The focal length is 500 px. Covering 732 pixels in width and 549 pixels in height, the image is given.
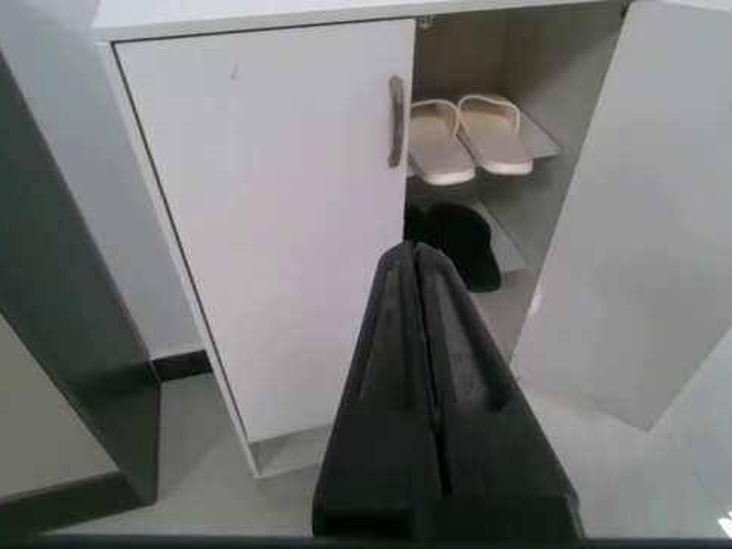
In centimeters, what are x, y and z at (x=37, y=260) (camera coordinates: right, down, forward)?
(-39.6, -1.7, 60.1)

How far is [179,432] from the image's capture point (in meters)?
0.952

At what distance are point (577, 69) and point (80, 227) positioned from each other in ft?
2.360

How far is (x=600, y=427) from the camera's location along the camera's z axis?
95.9 centimetres

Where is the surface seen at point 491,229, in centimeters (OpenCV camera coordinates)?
(21.1, -7.5, 83.0)

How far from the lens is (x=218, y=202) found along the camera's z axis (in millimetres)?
494

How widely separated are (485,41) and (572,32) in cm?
17.7

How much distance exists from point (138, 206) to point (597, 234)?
667 mm

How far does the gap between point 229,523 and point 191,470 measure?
130mm

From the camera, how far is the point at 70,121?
26.28 inches

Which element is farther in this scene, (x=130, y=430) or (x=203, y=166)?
(x=130, y=430)

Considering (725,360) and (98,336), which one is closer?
(98,336)

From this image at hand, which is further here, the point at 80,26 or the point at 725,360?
the point at 725,360

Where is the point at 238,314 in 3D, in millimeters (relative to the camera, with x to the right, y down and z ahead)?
(-154, 49, 602)

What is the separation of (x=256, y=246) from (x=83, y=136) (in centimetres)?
34.3

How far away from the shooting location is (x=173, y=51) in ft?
1.302

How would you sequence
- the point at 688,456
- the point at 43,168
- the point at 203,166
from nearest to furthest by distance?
the point at 203,166, the point at 43,168, the point at 688,456

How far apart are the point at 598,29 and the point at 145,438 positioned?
912 mm

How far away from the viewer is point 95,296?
0.761 metres

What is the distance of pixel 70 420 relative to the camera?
65.6 cm

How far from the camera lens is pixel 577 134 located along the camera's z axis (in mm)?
600

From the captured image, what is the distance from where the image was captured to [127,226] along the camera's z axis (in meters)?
0.790

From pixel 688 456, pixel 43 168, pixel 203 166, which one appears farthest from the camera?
pixel 688 456
